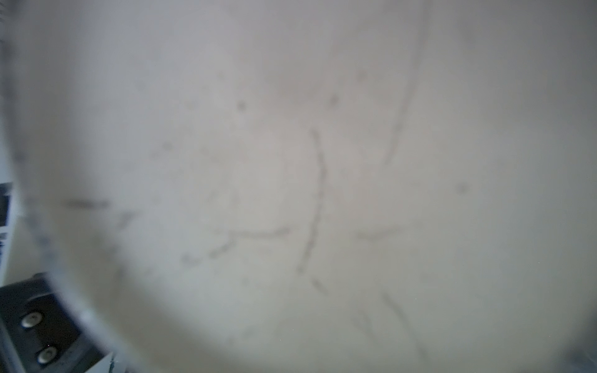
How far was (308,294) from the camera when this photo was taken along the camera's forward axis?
4.4cm

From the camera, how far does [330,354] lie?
42 mm

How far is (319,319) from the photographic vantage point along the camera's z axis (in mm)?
43

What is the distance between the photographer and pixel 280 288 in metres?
0.04
